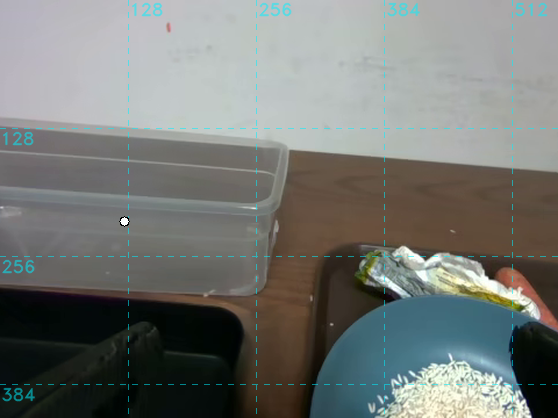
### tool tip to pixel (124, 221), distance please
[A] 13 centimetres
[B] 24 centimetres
B

